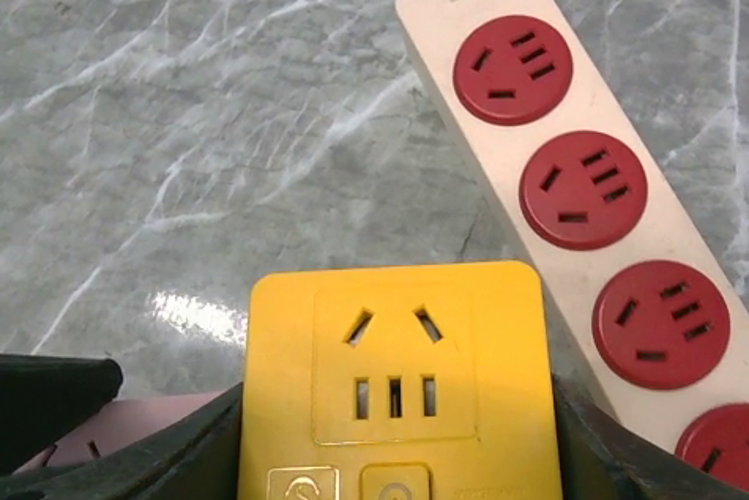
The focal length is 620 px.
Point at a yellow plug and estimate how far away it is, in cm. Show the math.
Location: (399, 456)
Endpoints: (243, 430), (552, 415)
Span in pixels = √((552 - 243)² + (430 - 415)²) = 309 px
Real span ≈ 5.7 cm
Distance from the camera = focal length · real span / span in pixels = 620 · 5.7 / 309 = 11.4 cm
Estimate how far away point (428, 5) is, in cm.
20.1
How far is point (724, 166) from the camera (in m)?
0.21
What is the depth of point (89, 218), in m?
0.22
